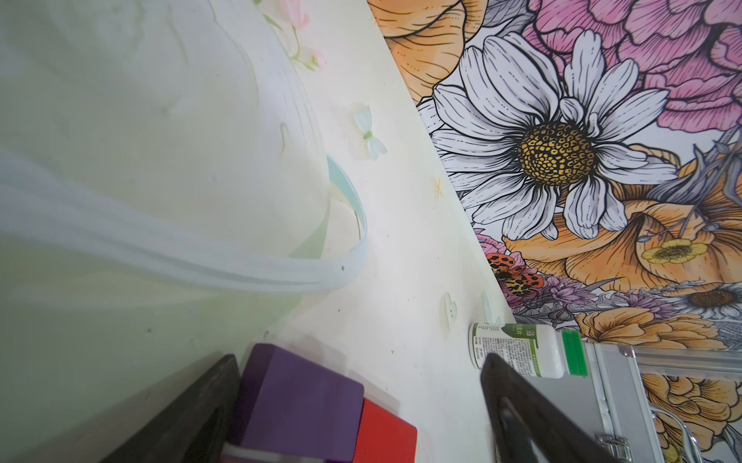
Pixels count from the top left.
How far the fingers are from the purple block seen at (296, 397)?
~2.9 cm.
